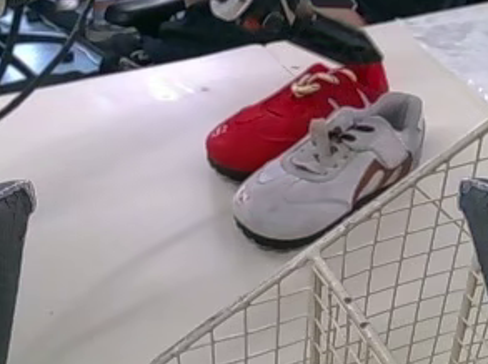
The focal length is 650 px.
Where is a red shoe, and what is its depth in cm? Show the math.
Location: (268, 127)
Opposite edges: (210, 163), (377, 63)
Size in pixels = √((377 − 210)² + (163 − 63)²) = 195 px
Physical size ≈ 15.8 cm
Depth = focal length × physical size ÷ size in pixels = 650 × 15.8 ÷ 195 = 52.7 cm
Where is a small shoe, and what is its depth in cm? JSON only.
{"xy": [357, 152], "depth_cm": 45.2}
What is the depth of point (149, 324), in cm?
39.6
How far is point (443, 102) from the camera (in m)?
0.591
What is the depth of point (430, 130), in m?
0.556
